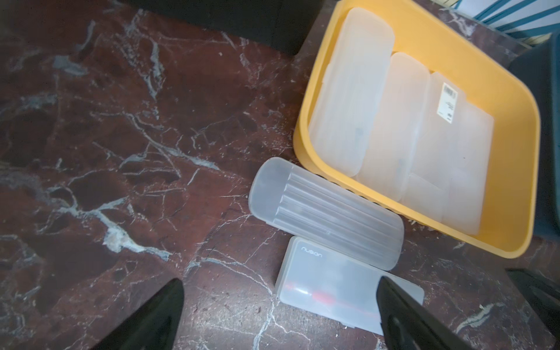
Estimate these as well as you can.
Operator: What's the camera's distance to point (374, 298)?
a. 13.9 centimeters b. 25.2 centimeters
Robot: b. 25.2 centimeters
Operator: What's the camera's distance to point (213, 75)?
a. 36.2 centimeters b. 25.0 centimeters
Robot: b. 25.0 centimeters
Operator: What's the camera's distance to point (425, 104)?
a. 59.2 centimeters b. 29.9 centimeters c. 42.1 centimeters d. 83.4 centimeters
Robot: b. 29.9 centimeters
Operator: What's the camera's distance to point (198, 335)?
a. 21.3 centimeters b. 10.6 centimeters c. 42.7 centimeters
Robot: a. 21.3 centimeters
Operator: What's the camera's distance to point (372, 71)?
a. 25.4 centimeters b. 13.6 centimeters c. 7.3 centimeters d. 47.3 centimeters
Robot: a. 25.4 centimeters
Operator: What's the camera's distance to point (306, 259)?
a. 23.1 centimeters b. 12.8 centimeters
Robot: a. 23.1 centimeters
